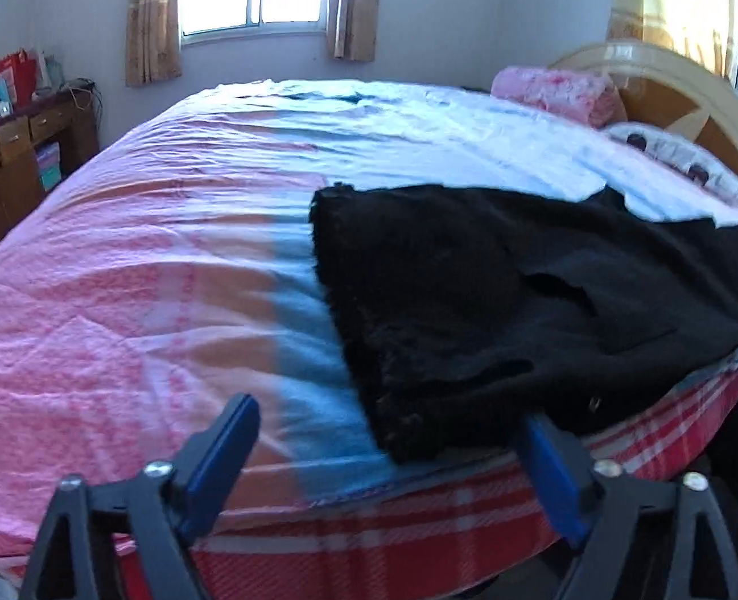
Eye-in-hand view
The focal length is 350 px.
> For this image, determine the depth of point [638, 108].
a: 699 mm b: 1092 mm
b
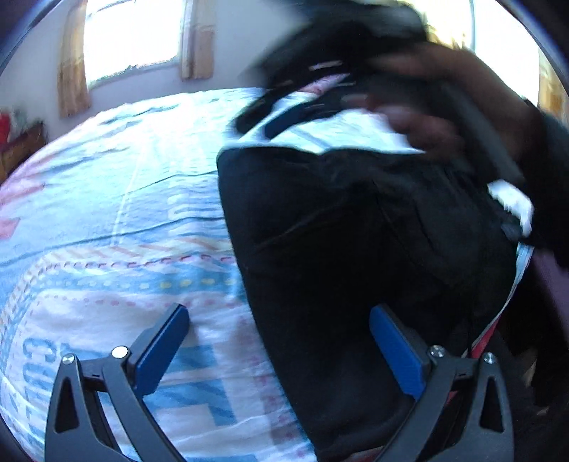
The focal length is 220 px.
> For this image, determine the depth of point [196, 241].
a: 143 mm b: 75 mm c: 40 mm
a
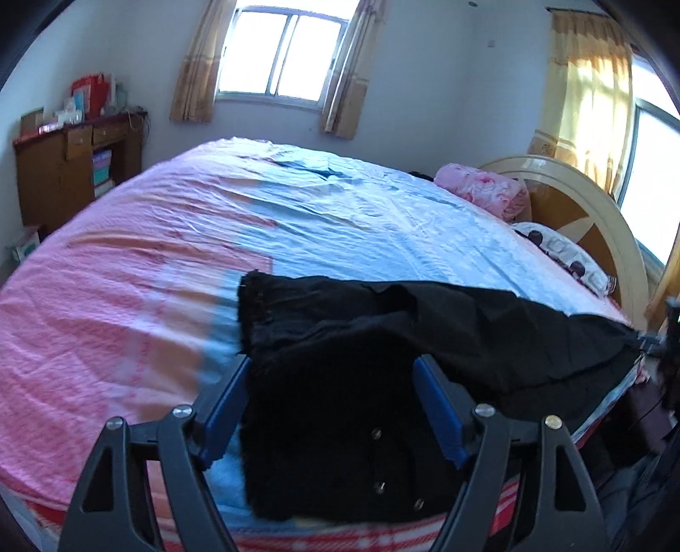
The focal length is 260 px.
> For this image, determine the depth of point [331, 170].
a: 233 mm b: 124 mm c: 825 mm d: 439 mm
c
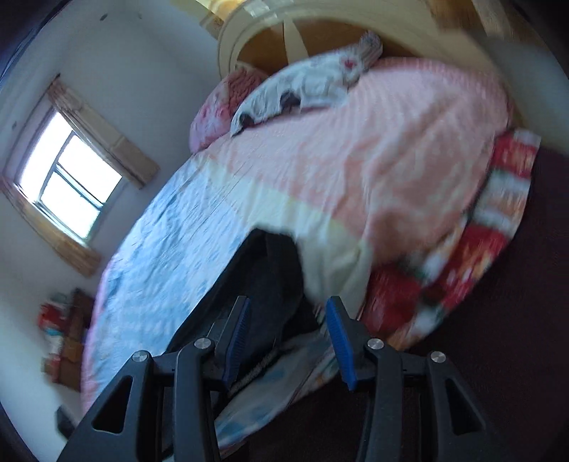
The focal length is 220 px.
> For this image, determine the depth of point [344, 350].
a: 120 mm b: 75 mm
b
